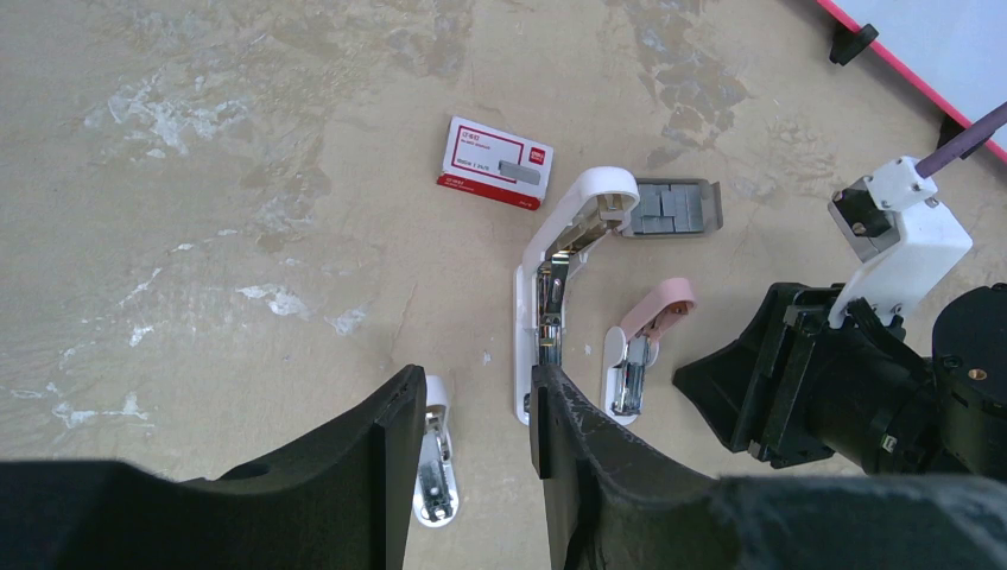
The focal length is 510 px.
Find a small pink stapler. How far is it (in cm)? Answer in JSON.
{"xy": [665, 305], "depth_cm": 29.4}
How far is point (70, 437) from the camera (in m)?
0.256
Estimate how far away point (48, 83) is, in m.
0.263
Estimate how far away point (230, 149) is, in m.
0.287
